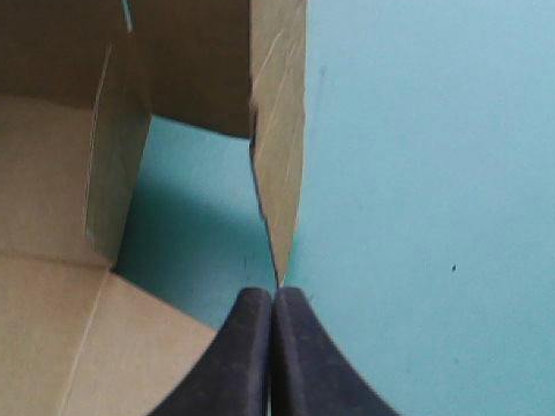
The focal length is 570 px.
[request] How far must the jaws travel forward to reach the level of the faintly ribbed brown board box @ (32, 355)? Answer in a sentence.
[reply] That'd be 16.2 cm.
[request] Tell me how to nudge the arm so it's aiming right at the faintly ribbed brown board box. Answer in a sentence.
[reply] 13.1 cm left and 13.3 cm down should do it.
